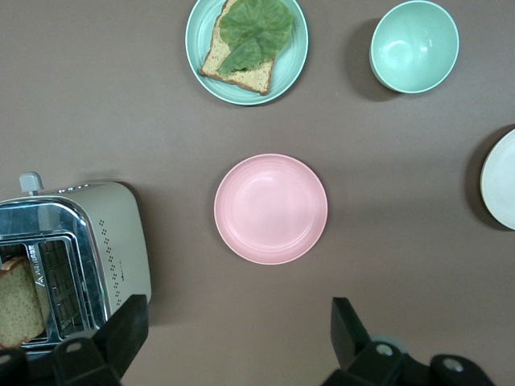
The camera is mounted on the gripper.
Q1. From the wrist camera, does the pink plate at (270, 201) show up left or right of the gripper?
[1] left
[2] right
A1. 2

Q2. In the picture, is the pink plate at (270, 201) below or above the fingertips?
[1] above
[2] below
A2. 1

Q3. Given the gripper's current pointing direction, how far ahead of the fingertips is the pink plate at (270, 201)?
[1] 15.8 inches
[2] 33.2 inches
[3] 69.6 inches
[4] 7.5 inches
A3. 1

